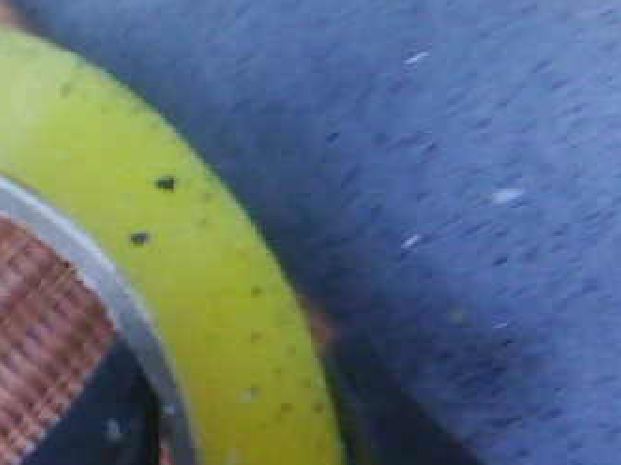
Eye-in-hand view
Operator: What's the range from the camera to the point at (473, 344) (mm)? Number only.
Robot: 262
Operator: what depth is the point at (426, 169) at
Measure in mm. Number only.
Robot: 270
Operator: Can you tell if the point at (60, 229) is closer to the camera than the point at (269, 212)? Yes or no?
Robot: Yes.
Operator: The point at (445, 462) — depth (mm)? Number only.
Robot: 86
